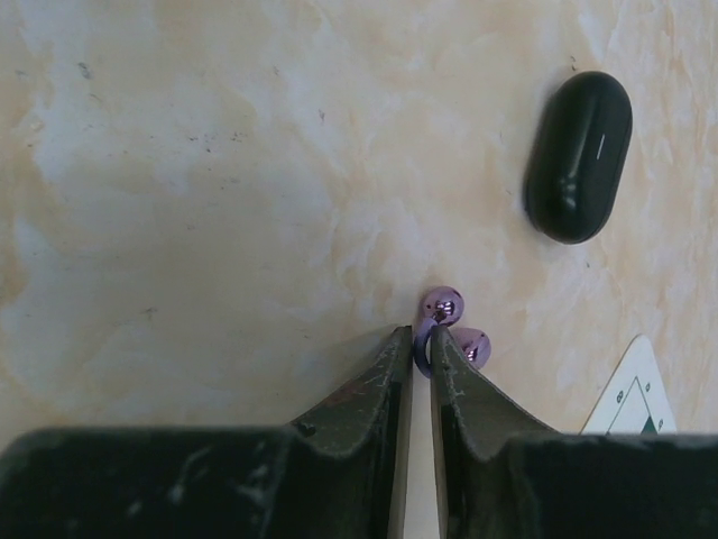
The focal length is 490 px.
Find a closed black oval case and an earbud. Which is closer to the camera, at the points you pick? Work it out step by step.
Closed black oval case: pixel (578, 156), depth ≈ 17.4 cm
Earbud: pixel (442, 304), depth ≈ 15.4 cm
Comparison: 15.4 < 17.4
Closer: earbud
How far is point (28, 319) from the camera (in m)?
0.090
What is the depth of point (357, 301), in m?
0.140
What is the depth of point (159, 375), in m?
0.107
